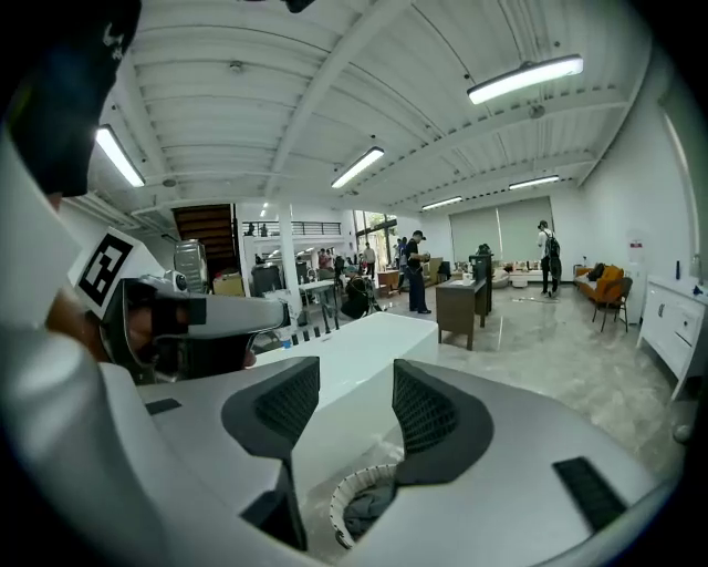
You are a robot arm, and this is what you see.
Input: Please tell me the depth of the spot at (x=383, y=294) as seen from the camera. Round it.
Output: It's roughly 4.9 meters from the lens.
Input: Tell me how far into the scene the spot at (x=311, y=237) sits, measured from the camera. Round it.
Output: Maybe 4.8 meters.
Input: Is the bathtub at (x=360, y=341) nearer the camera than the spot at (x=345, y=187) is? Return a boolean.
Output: true
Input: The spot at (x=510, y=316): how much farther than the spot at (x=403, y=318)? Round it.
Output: 0.6 meters more distance.
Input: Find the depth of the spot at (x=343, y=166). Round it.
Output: 2.7 meters from the camera.
